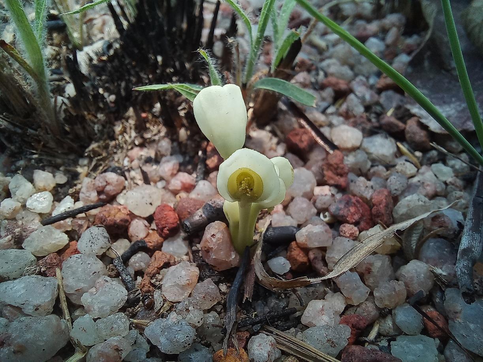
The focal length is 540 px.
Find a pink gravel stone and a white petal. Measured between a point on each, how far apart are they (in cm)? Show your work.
Pink gravel stone: pixel (218, 247), depth ~ 13.0 cm
White petal: pixel (221, 117), depth ~ 12.2 cm
Difference in the image plane ~ 3.0 cm
Depth difference = 13.0 - 12.2 = 0.8 cm
Distance = sqrt(difference in the image plane**2 + depth difference**2) = sqrt(3.0**2 + 0.8**2) = 3.1 cm
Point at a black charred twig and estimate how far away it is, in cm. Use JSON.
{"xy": [234, 299], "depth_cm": 12.6}
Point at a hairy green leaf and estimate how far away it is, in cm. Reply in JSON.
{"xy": [176, 86], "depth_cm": 13.2}
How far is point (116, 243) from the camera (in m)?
0.141
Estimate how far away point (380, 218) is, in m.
0.143
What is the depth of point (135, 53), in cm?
16.4
